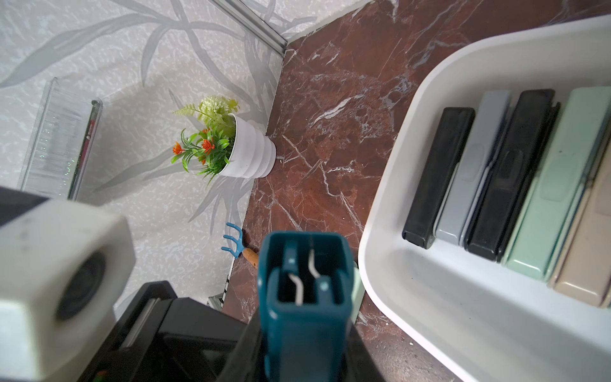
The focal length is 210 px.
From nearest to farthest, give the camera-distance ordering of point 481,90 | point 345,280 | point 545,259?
point 345,280, point 545,259, point 481,90

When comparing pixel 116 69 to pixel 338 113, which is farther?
pixel 116 69

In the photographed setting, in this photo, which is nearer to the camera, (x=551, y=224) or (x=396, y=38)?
(x=551, y=224)

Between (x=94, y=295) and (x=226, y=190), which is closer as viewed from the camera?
(x=94, y=295)

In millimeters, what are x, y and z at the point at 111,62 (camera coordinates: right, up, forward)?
(-365, 237, 420)

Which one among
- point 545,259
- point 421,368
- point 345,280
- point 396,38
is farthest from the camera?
point 396,38

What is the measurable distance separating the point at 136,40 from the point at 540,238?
26.25 inches

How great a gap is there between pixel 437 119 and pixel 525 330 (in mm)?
197

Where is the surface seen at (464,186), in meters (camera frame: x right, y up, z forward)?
(0.162, 0.006, 0.208)

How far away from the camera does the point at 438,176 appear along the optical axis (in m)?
0.22

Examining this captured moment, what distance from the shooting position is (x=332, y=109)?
408 millimetres

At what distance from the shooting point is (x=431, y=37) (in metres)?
0.29

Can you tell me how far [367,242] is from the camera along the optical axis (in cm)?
23.2

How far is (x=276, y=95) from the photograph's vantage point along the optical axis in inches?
22.09

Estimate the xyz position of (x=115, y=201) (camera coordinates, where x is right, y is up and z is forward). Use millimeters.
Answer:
(-398, -19, 468)

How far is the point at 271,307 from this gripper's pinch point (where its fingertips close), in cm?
4.6

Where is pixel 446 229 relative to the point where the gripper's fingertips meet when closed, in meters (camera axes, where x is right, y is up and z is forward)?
(0.148, 0.016, 0.119)

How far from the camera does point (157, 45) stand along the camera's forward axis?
45.8cm

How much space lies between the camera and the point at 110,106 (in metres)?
0.43

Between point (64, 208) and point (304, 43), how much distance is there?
0.57m

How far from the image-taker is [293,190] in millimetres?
447

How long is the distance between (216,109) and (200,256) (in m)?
0.38

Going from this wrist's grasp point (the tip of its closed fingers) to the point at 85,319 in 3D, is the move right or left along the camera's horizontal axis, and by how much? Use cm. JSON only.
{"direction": "left", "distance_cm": 6.3}

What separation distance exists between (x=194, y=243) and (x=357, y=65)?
1.836ft

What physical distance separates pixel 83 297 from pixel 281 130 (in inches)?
19.15

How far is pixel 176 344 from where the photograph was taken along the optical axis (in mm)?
107

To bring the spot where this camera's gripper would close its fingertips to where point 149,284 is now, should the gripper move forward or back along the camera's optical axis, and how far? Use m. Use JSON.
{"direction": "forward", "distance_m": 0.034}
